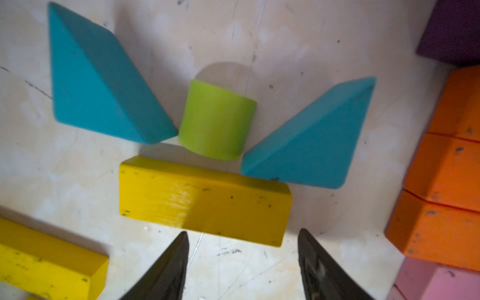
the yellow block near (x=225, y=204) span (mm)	89
